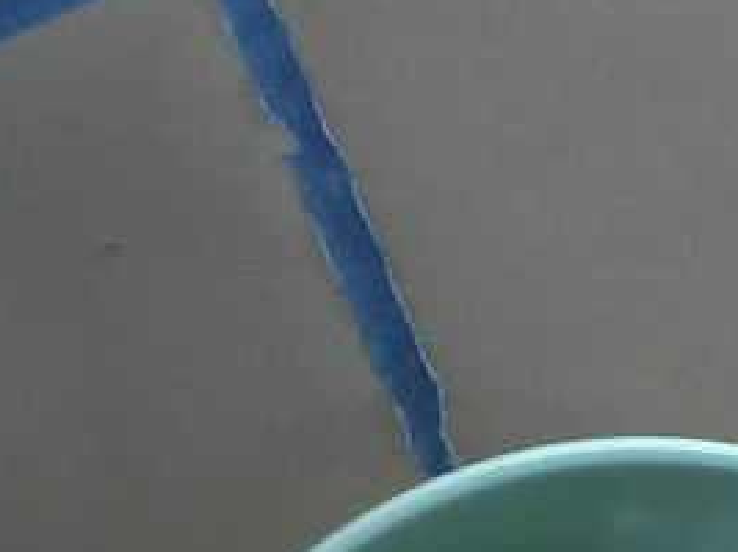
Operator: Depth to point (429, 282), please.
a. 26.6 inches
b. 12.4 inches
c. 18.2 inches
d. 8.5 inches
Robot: d. 8.5 inches
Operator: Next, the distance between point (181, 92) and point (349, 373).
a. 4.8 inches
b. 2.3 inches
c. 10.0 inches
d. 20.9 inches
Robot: b. 2.3 inches
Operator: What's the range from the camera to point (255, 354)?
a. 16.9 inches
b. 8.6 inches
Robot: b. 8.6 inches
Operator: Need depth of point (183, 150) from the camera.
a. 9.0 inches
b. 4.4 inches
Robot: a. 9.0 inches
